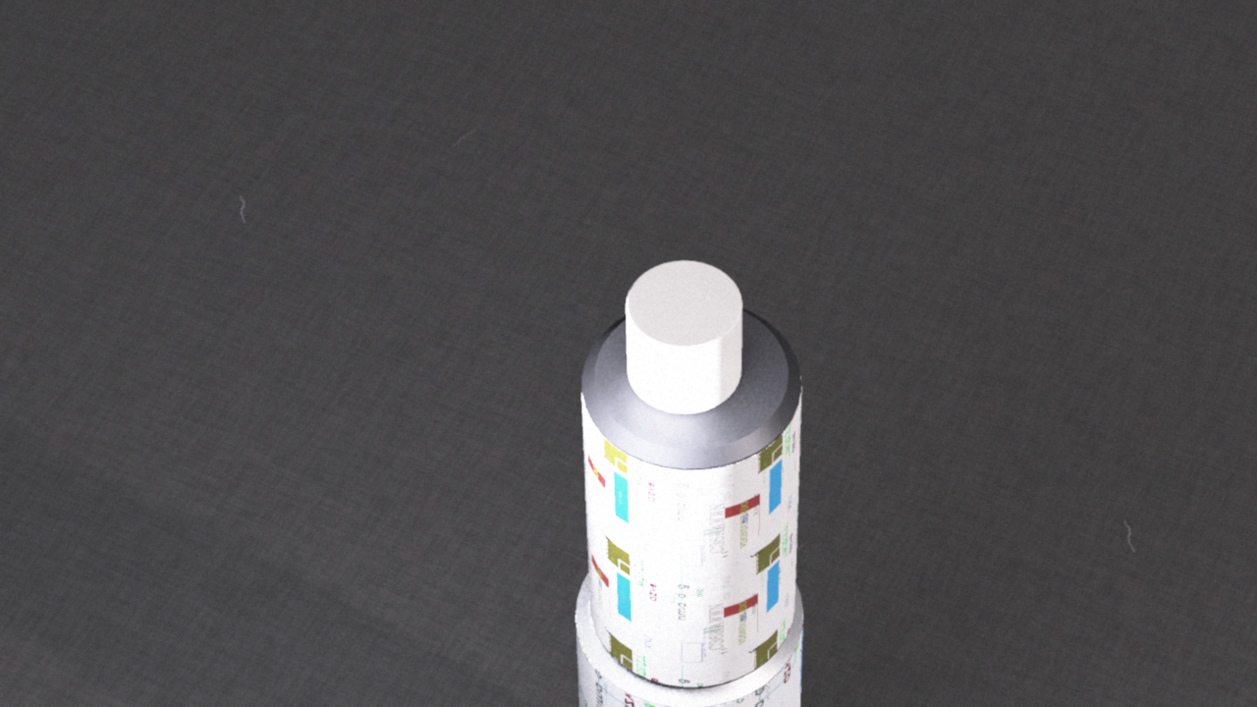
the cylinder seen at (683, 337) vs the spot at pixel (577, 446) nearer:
The cylinder seen at (683, 337).
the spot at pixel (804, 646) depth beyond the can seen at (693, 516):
30cm.
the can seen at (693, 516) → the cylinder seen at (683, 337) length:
6cm.
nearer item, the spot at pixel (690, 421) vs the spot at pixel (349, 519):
The spot at pixel (690, 421).
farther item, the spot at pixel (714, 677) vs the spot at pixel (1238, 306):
The spot at pixel (1238, 306).
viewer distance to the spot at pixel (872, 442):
150cm.
